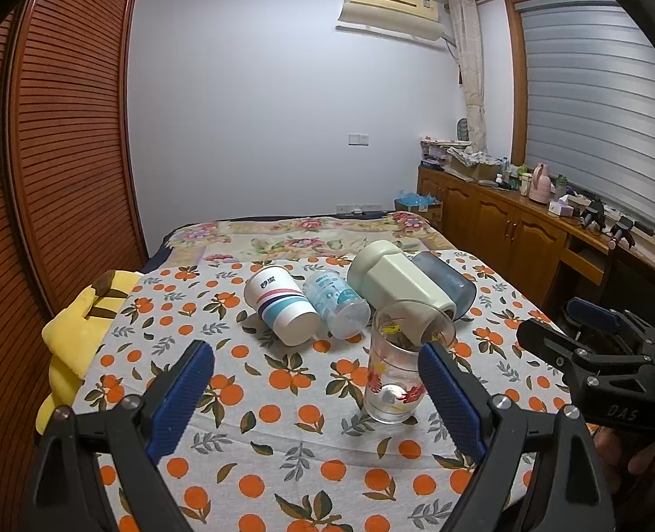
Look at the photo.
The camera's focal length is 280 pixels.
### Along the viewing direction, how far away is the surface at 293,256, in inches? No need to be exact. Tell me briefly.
Seen from the camera, the surface at 293,256 lies at a depth of 44in.

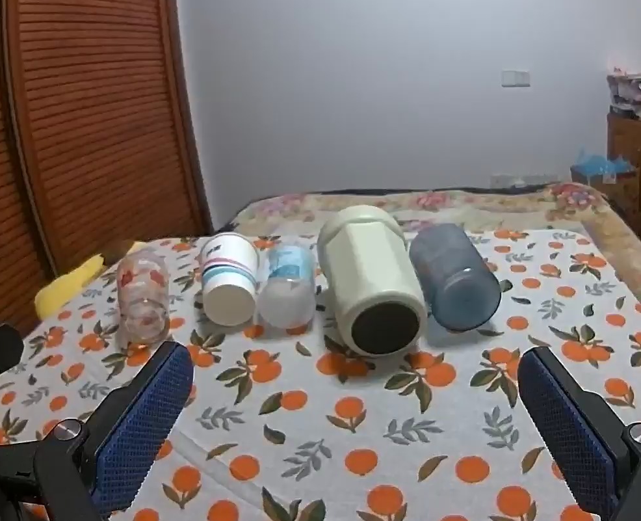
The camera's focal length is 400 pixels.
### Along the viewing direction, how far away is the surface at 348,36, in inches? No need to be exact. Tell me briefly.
Seen from the camera, the surface at 348,36 lies at a depth of 78in.

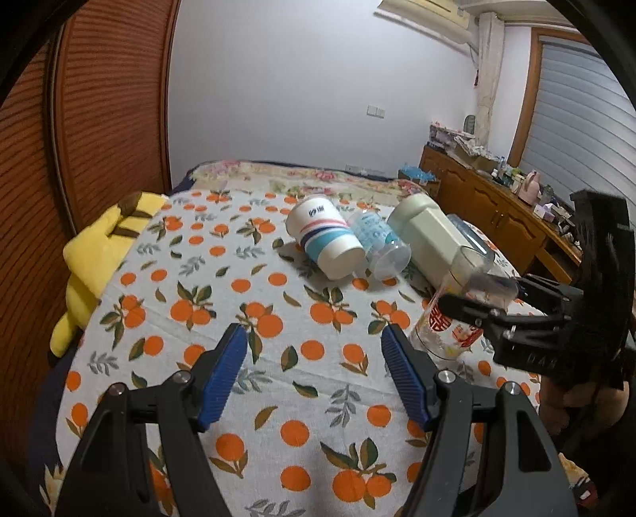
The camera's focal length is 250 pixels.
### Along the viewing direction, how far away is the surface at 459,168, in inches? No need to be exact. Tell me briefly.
Seen from the camera, the surface at 459,168 lies at a depth of 64in.

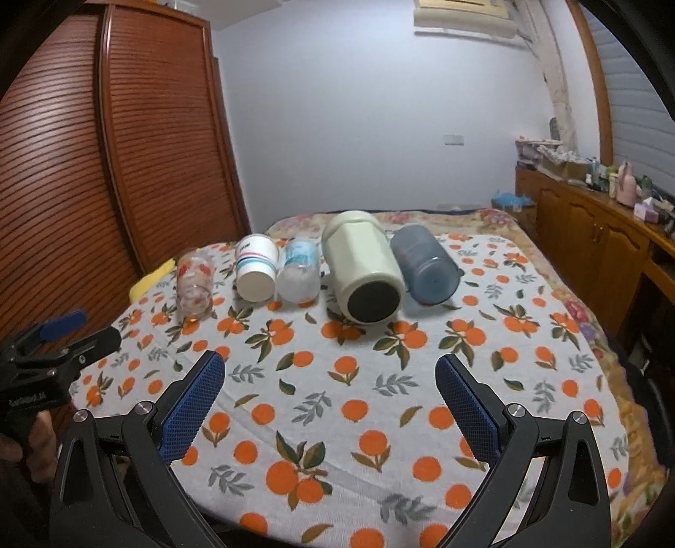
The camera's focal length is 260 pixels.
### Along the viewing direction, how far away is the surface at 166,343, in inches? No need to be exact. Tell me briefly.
Seen from the camera, the surface at 166,343 lies at a depth of 11in.

